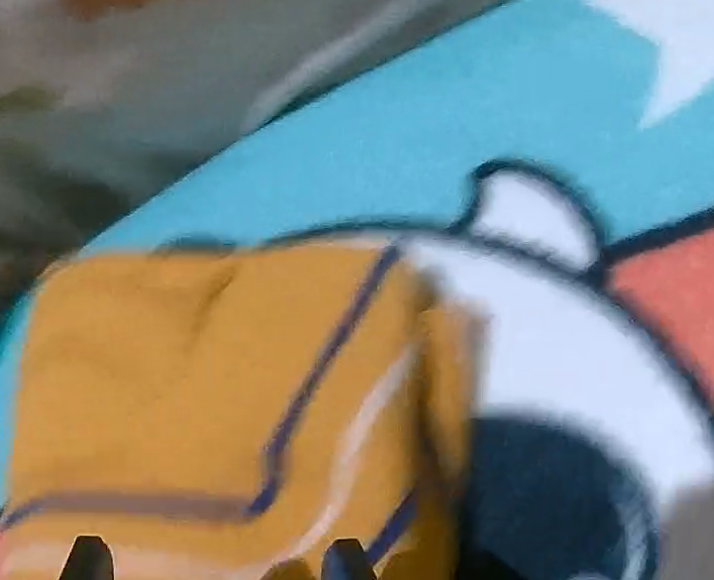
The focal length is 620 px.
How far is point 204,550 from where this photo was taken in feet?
0.491

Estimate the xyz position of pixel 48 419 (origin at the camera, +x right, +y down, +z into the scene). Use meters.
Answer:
(-0.119, 0.049, 0.217)

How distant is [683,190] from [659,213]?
11mm

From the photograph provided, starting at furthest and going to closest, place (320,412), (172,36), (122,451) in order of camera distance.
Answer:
1. (172,36)
2. (122,451)
3. (320,412)

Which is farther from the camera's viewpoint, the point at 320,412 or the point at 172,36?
the point at 172,36

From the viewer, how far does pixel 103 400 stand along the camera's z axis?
204 mm

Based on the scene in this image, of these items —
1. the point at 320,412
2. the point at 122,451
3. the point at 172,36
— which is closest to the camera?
the point at 320,412

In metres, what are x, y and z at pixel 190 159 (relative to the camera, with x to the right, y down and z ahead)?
(-0.089, -0.074, 0.331)

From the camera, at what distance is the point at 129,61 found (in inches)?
10.04

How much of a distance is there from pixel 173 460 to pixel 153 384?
0.103ft

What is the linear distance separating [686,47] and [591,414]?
0.420ft

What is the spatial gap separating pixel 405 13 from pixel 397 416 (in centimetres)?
18.4

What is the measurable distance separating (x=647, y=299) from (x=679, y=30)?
0.100 meters

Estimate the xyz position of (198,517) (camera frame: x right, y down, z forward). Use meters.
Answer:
(-0.042, 0.062, 0.156)

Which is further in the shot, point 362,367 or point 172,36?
point 172,36

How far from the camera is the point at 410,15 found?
9.90 inches

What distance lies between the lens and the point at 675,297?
0.519ft

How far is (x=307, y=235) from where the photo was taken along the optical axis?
0.818 ft

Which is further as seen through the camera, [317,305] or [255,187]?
[255,187]

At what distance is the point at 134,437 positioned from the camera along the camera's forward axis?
0.185 metres

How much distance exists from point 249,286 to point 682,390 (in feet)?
0.433

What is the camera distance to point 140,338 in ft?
0.696

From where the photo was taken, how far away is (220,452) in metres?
0.166
